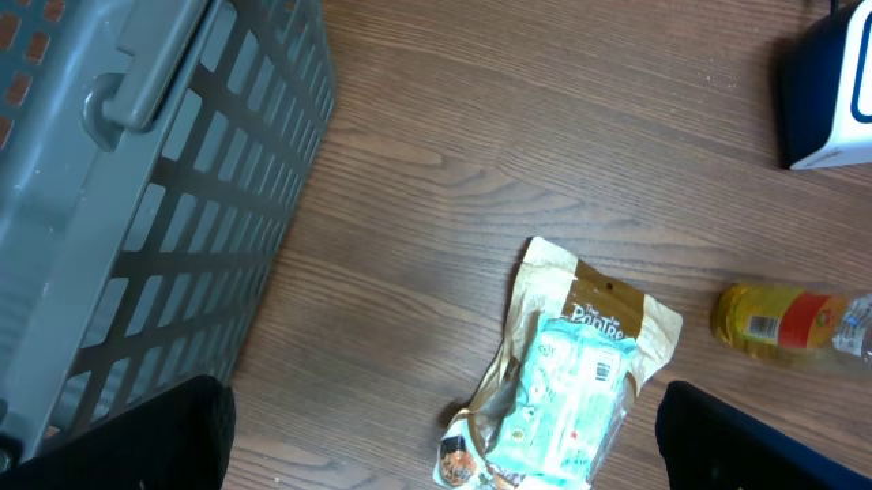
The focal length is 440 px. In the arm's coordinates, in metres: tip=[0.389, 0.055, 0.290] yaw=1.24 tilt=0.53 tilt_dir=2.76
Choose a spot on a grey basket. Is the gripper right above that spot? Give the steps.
Grey basket: at (161, 134)
Going straight down, the gripper lands at: (426, 308)
Error right in the picture ≈ -0.086 m
Error up in the picture ≈ 0.072 m
Picture right, in the arm's axes = (cos(yaw), sin(yaw)) = (cos(1.24), sin(1.24)) = (0.325, 0.946)
Picture up, in the arm's axes = (-sin(yaw), cos(yaw)) = (-0.946, 0.325)
Move = error right × picture right + error up × picture up = -0.086 × (0.325, 0.946) + 0.072 × (-0.946, 0.325) = (-0.096, -0.058) m
Goal = tip + move = (0.389, 0.055) + (-0.096, -0.058) = (0.293, -0.003) m
Distance to move = √((-0.096)² + (-0.058)²) = 0.112 m
Lined up (within 0.02 m)? 0.112 ≥ 0.02, so no
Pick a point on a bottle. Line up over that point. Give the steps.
Bottle: at (800, 328)
Going straight down, the gripper lands at: (426, 308)
Error right in the picture ≈ 0.263 m
Error up in the picture ≈ -0.006 m
Picture right, in the arm's axes = (cos(yaw), sin(yaw)) = (cos(1.24), sin(1.24)) = (0.325, 0.946)
Picture up, in the arm's axes = (-sin(yaw), cos(yaw)) = (-0.946, 0.325)
Move = error right × picture right + error up × picture up = 0.263 × (0.325, 0.946) + (-0.006) × (-0.946, 0.325) = (0.091, 0.247) m
Goal = tip + move = (0.389, 0.055) + (0.091, 0.247) = (0.480, 0.302) m
Distance to move = √(0.091² + 0.247²) = 0.263 m
Lined up before the move (within 0.02 m)? 0.263 ≥ 0.02, so no
